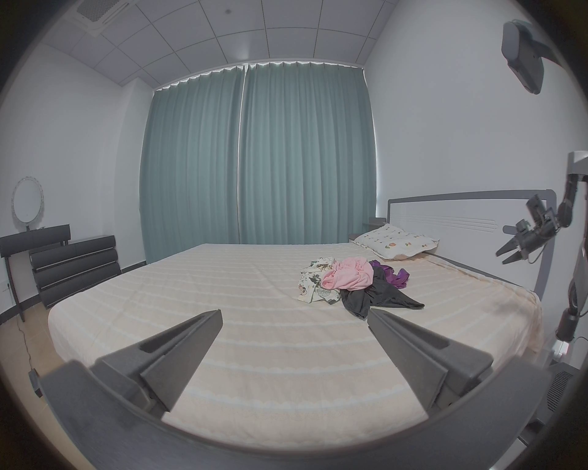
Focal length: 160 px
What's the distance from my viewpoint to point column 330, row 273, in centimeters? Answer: ~59.7 centimeters.
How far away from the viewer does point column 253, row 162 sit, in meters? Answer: ~1.758 meters.
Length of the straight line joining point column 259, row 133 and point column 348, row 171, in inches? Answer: ~46.2 inches.
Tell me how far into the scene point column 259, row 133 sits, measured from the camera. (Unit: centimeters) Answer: ~170.2 centimeters.
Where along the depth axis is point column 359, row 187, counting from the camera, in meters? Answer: ~1.834 meters.
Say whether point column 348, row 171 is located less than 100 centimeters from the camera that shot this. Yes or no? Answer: No.
